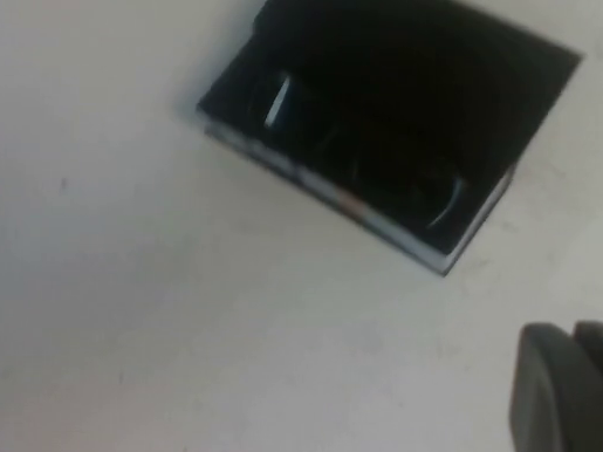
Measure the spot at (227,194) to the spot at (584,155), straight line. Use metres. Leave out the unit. 0.199
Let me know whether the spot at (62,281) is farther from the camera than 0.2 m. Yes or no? yes
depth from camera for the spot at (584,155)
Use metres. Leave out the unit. 0.388
